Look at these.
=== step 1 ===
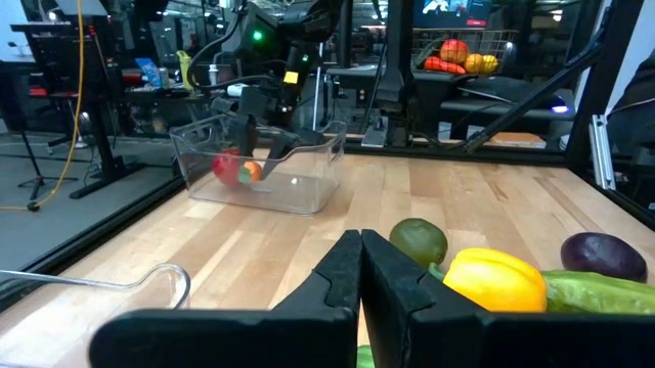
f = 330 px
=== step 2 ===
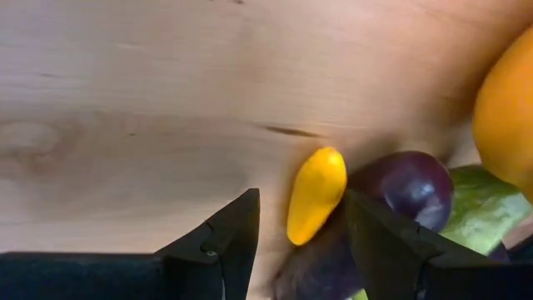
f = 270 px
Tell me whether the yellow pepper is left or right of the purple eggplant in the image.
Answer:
left
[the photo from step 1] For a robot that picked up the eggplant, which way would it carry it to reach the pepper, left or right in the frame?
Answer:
left
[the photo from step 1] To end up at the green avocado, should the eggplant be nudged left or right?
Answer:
left
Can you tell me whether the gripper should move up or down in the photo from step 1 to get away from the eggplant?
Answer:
up
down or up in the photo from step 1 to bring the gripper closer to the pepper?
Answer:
down
